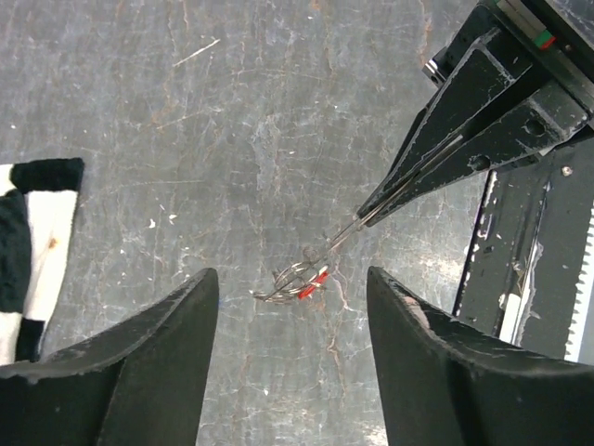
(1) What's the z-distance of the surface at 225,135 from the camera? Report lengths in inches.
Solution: 19.2 in or so.
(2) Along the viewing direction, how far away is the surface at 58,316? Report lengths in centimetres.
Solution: Roughly 44.7 cm.
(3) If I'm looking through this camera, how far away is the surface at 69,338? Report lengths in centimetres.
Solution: Maybe 44.0 cm.
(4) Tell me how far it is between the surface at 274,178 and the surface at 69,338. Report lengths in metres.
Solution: Estimated: 0.290 m.
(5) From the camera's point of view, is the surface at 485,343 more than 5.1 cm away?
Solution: Yep.
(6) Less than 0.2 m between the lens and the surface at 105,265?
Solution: Nope.
